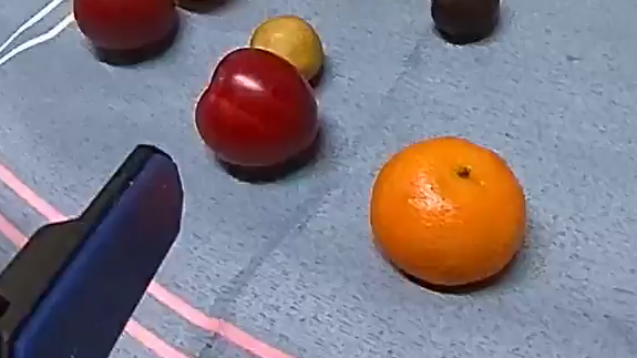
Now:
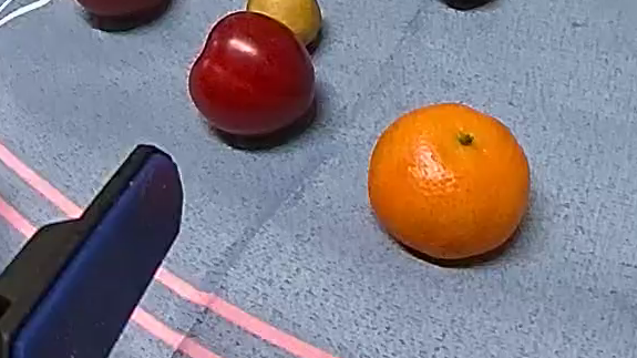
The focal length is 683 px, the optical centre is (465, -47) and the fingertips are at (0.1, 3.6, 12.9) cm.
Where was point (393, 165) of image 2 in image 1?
[394, 196]
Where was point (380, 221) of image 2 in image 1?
[382, 249]
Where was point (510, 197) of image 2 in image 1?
[507, 226]
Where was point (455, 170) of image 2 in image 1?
[454, 201]
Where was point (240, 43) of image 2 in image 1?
[245, 78]
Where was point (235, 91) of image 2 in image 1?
[241, 124]
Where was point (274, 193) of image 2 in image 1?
[280, 223]
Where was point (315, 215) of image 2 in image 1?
[320, 244]
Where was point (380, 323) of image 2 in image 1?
[383, 347]
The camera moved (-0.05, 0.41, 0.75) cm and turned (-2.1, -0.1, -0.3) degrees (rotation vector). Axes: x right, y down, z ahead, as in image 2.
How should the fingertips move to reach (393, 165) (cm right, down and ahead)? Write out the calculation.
In image 1: (394, 196)
Lens distortion: small
With the camera's turn undone = (394, 196) rotated by (2.1, 0.1, 0.3) degrees = (395, 168)
Shift in y = 168 - 165 = 3 px, too small to triangulate
Depth ≈ 17.1 cm
Right of the camera ≈ -1.9 cm
Down from the camera ≈ 5.5 cm
From the fingertips = (right, down, depth) - fingertips = (-1.9, 5.5, 17.1) - (0.1, 3.6, 12.9) = (-2.0, 1.9, 4.2) cm
Between the fingers? no
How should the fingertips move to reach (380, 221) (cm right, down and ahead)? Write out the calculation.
In image 1: (382, 249)
Lens distortion: too large to triangulate
Depth ≈ 17.3 cm
Right of the camera ≈ -2.3 cm
Down from the camera ≈ 7.2 cm
From the fingertips = (right, down, depth) - fingertips = (-2.3, 7.2, 17.3) - (0.1, 3.6, 12.9) = (-2.4, 3.6, 4.4) cm
Between the fingers? no
